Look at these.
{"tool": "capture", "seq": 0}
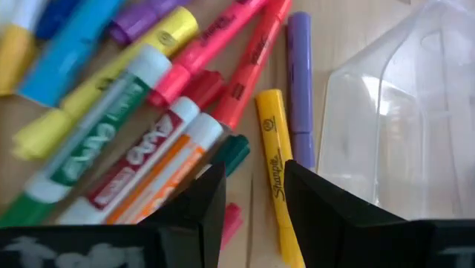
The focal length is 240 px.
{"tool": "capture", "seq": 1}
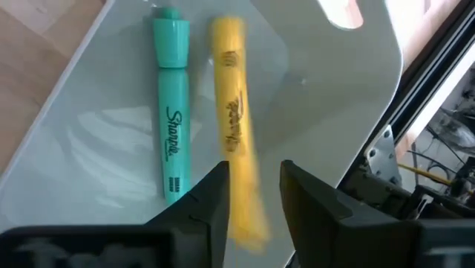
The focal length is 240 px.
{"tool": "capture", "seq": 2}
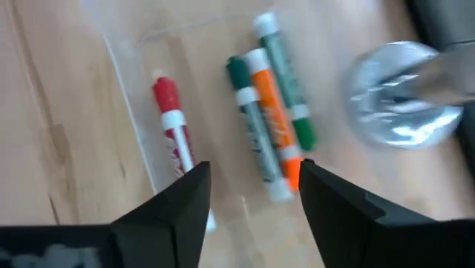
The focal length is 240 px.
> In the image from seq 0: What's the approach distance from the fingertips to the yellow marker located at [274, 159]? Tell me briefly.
5.3 centimeters from the fingertips.
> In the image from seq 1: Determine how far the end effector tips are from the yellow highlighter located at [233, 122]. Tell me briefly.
My estimate: 3.5 centimeters.
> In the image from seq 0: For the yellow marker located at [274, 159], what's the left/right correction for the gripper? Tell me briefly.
For the yellow marker located at [274, 159]: 1.6 centimeters right.
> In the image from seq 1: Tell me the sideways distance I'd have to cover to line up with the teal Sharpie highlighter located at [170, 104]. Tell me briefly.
About 4.8 centimeters left, I think.
